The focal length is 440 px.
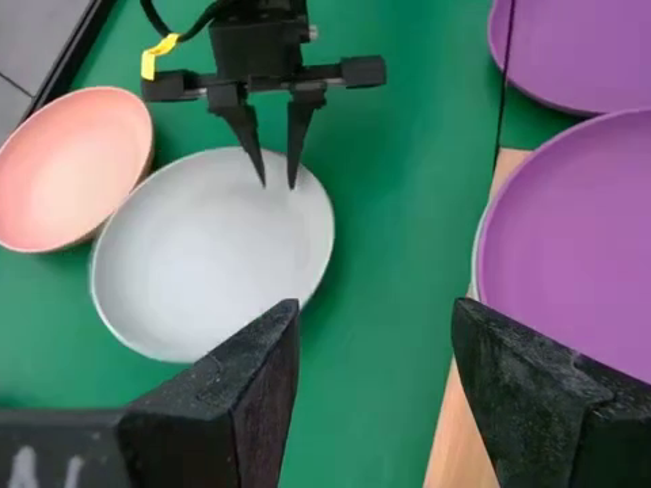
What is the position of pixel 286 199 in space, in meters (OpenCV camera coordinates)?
(-0.032, -0.037, 0.372)

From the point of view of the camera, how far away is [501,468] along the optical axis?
8.1 cm

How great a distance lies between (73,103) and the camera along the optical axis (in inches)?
19.21

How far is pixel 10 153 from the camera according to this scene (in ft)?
1.574

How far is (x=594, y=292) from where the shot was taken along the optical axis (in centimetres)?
23.8

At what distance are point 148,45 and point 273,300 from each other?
391 millimetres

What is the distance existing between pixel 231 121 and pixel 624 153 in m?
0.263

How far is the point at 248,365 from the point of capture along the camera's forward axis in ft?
0.231

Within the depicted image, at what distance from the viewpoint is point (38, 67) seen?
83.32 inches

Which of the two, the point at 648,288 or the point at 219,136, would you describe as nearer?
the point at 648,288

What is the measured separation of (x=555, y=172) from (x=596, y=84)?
152 millimetres

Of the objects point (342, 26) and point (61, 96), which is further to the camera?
point (61, 96)

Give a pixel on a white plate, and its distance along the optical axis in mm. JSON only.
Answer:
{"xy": [206, 265], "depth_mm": 373}

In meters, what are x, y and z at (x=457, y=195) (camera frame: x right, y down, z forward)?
(0.106, -0.038, 0.348)

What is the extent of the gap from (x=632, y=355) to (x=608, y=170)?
0.348 ft

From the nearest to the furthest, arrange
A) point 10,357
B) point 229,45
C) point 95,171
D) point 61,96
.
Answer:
point 229,45, point 10,357, point 95,171, point 61,96

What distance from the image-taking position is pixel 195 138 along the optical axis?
45.0 centimetres

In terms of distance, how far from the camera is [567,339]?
229 mm
